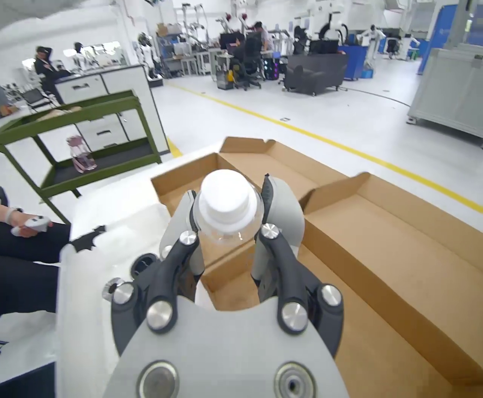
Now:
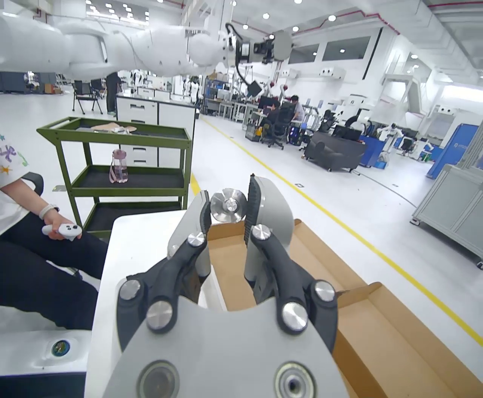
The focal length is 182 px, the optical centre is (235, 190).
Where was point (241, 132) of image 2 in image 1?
[212, 83]
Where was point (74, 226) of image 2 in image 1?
[40, 216]
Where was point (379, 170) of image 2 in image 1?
[367, 80]
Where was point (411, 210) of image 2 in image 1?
[406, 110]
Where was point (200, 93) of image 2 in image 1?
[156, 55]
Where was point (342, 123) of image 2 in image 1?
[316, 37]
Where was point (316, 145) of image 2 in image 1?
[293, 71]
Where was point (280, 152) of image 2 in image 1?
[258, 91]
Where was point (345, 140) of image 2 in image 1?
[323, 55]
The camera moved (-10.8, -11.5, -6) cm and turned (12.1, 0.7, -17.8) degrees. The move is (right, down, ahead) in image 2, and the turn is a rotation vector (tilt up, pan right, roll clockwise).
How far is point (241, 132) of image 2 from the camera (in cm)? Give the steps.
In image 1: (212, 83)
Lens distortion: small
With the camera's turn undone = (212, 83) rotated by (-12.1, -0.7, 17.8) degrees = (237, 127)
Shift in y = 127 - 132 = -5 px, too small to triangulate
Depth by eye ≈ 513.4 cm
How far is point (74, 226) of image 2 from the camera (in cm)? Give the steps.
In image 1: (40, 216)
Lens distortion: too large to triangulate
Depth by eye ≈ 59.5 cm
